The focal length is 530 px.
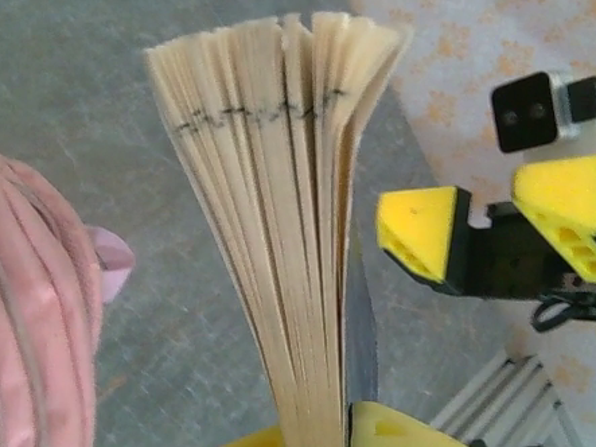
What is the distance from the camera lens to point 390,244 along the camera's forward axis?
0.980 feet

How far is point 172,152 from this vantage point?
0.49 meters

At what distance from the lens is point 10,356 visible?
269 millimetres

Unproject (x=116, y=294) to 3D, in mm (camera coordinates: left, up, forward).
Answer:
(137, -54, 403)

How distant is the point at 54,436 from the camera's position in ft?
0.89

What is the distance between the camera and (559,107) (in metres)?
0.28

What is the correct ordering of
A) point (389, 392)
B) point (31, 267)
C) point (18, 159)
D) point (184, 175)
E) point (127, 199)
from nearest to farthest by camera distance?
point (31, 267)
point (18, 159)
point (127, 199)
point (184, 175)
point (389, 392)

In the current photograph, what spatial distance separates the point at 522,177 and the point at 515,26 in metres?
0.57

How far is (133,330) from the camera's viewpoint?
40.5 centimetres

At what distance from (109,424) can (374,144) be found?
1.560 feet

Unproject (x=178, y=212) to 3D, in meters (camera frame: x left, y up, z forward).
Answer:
(0.105, 0.010, 0.472)

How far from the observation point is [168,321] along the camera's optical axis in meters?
0.43

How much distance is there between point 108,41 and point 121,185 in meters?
0.15

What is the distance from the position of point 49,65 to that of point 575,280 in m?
0.42

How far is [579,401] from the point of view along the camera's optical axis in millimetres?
730

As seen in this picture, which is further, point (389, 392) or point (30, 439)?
point (389, 392)

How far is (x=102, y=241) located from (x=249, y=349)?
15.5cm

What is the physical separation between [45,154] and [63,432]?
0.745ft

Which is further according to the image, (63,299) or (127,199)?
(127,199)

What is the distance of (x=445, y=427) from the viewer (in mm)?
587

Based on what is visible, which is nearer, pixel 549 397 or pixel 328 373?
pixel 328 373

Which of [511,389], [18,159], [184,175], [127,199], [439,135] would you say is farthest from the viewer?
[439,135]

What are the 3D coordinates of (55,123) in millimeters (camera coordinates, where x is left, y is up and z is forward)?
(194, 80, 432)
